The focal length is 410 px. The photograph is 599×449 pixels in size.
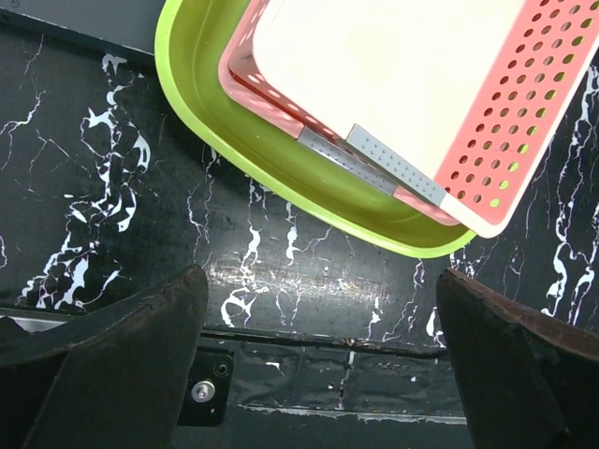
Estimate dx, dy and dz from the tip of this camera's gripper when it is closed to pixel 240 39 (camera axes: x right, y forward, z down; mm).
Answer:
(-43, 94, -129)

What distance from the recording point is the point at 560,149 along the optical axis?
0.414m

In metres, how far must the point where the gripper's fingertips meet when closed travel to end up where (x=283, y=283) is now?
0.223

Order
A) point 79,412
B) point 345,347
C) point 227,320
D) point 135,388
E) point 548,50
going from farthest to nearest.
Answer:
point 345,347 → point 227,320 → point 548,50 → point 135,388 → point 79,412

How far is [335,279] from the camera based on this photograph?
1.241ft

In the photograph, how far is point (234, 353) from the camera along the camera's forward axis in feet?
1.215

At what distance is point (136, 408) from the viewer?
9.8cm

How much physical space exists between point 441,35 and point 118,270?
32.2 cm

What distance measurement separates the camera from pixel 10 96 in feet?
1.009

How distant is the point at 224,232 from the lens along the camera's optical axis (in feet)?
1.154

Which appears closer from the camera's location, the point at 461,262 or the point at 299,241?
the point at 299,241

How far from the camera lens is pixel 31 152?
31.5 cm

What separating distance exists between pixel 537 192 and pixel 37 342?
0.456m

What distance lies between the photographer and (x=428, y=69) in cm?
31.7

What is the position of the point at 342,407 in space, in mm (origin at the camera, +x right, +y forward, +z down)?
(43, 398, 182)

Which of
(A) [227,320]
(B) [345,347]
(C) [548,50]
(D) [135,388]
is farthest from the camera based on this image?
(B) [345,347]

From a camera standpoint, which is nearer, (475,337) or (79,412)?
(79,412)

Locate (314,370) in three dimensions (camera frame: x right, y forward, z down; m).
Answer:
(0.016, 0.387, 0.141)

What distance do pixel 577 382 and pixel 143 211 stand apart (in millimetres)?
324

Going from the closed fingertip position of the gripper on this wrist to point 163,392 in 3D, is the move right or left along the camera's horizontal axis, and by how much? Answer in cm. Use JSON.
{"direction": "left", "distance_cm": 4.5}

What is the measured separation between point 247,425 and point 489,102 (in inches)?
14.01

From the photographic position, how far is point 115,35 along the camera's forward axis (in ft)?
0.907

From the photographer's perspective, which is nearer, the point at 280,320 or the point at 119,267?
the point at 119,267

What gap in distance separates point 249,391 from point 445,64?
334 millimetres

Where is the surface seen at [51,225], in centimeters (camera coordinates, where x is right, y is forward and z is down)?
(-19.0, 32.4, 0.1)

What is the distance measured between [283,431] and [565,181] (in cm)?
39.5

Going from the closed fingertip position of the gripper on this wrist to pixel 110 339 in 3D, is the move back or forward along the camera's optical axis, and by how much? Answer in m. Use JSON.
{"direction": "back", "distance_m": 0.062}
